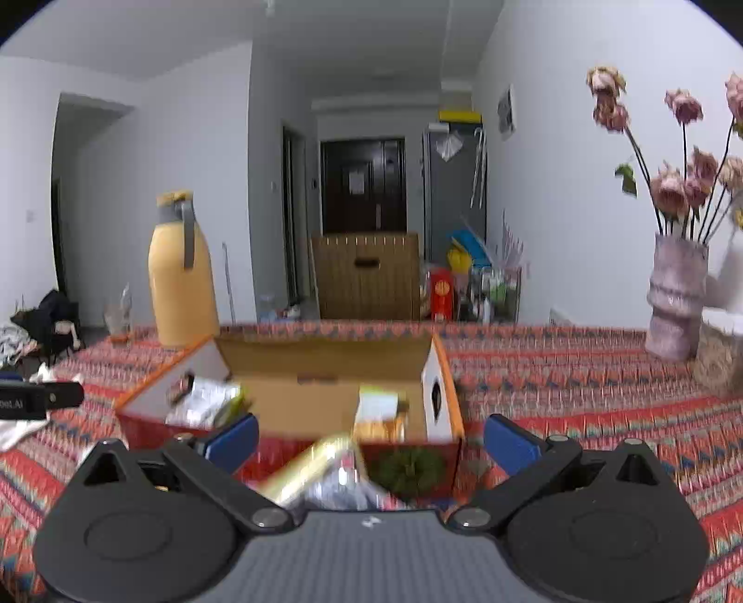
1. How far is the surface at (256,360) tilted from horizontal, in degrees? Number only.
90
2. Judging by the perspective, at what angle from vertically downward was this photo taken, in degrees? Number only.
76
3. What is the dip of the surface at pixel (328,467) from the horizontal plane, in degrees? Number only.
18
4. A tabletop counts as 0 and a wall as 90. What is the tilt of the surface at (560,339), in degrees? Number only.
0
